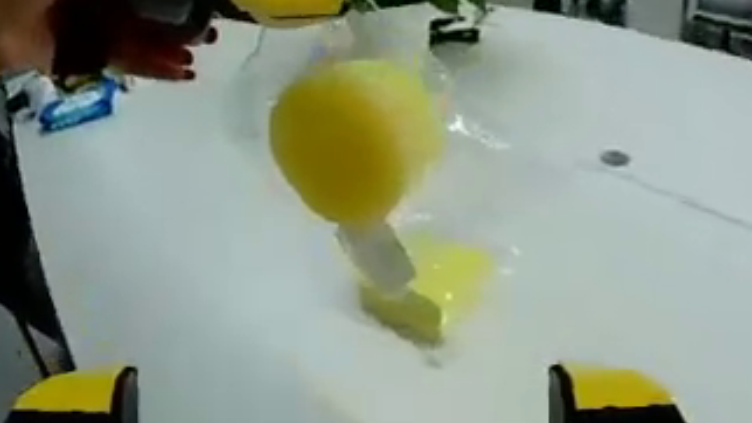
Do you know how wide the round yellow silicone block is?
7.9 cm
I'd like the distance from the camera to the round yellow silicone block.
21.6 cm
